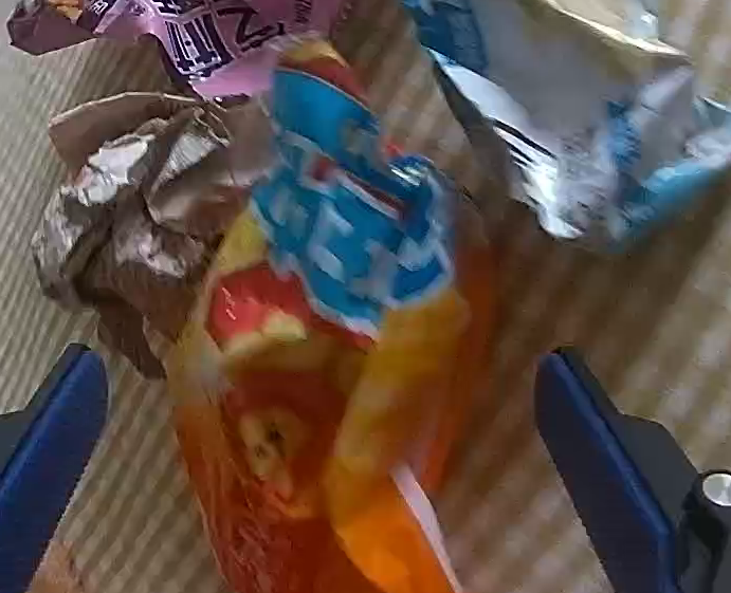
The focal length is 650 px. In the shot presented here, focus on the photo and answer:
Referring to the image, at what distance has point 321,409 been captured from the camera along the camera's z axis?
0.128 meters

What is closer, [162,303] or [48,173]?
[162,303]

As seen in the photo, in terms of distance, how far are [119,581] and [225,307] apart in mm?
153

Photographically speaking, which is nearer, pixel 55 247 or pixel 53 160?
pixel 55 247

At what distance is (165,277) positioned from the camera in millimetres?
151

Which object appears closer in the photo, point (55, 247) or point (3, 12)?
point (55, 247)

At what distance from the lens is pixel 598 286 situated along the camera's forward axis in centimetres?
13.9

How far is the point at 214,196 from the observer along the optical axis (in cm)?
14.6

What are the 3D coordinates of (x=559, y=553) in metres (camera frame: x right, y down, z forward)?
(0.044, 0.060, 0.138)

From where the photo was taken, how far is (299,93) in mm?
110

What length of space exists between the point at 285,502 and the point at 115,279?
7.0cm

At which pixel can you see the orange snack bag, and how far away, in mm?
[321, 428], 129 mm

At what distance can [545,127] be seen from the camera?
0.122 m

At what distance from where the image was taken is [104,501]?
22.4 cm

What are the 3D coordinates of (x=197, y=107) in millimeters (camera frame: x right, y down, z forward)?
(-41, -46, 152)

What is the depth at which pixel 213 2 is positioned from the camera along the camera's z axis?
17.4cm

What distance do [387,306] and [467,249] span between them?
0.076ft

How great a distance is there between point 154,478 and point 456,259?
0.460ft
